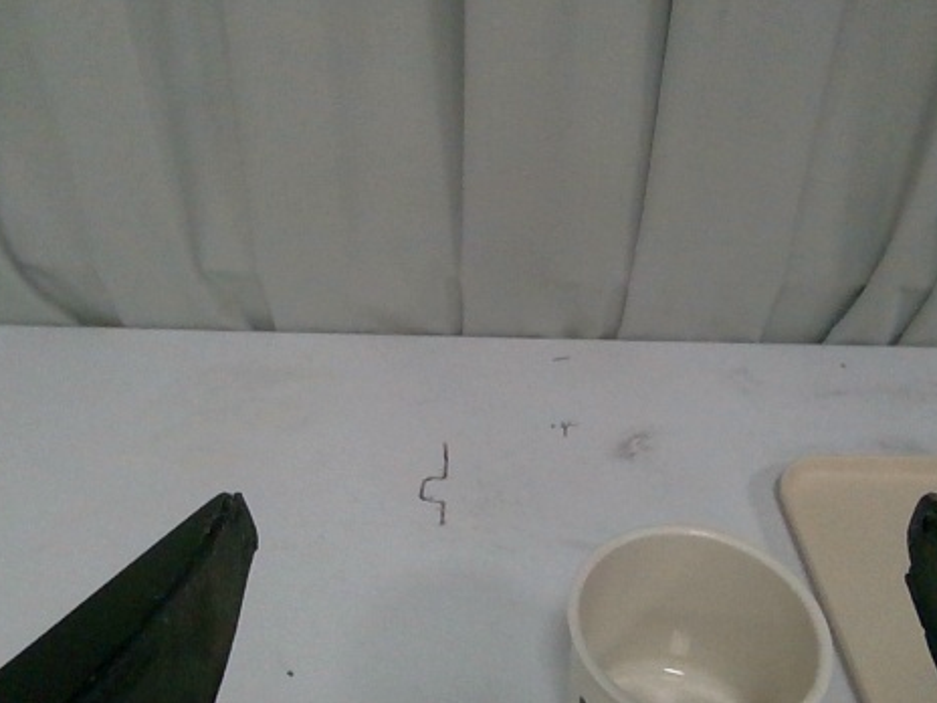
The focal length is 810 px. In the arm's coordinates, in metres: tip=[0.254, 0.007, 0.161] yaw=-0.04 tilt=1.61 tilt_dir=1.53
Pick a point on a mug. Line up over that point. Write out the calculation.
Mug: at (693, 671)
Going straight down, the gripper lands: below the image
Gap right in the image ≈ 0.097 m
Gap up in the image ≈ 0.179 m
Image right, in the arm's axes = (cos(yaw), sin(yaw)) = (cos(-0.04), sin(-0.04)) = (0.999, -0.040)
Image up, in the arm's axes = (-sin(yaw), cos(yaw)) = (0.040, 0.999)
Move = gap right × image right + gap up × image up = 0.097 × (0.999, -0.040) + 0.179 × (0.040, 0.999) = (0.104, 0.175) m
Goal = tip + move = (0.254, 0.007) + (0.104, 0.175) = (0.358, 0.182) m
Length of the move = √(0.104² + 0.175²) = 0.204 m
Lined up already (within 0.02 m)? 0.204 ≥ 0.02, so no
